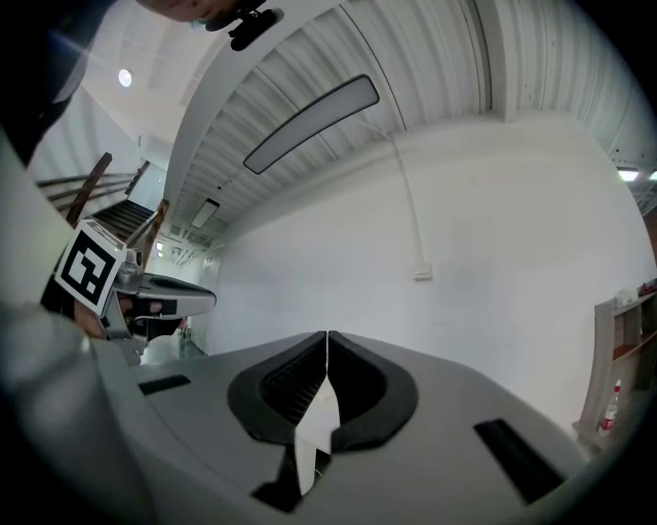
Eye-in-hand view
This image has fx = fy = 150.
Which is closer to where the photo was taken from, point x=209, y=210 or point x=204, y=260? -> The nearer one is point x=209, y=210.
How far away does point x=226, y=190 sit from the point where this was shot? Use meters. -> It's roughly 2.10 metres from the lens.
Quick one: depth of point x=440, y=160? Use meters. -> Around 0.83 metres.
Does point x=207, y=151 appear deeper in the image than point x=244, y=128? Answer yes or no. -> yes
Based on this photo, what's the distance between point x=207, y=151 and point x=244, y=128? Use meters. -> Approximately 0.64 metres.
does point x=375, y=312 sit further than 1.8 metres away from the lens
Answer yes or no. -> no
Any idea how far point x=440, y=160 is from point x=204, y=260? Use meters. -> roughly 4.81 metres
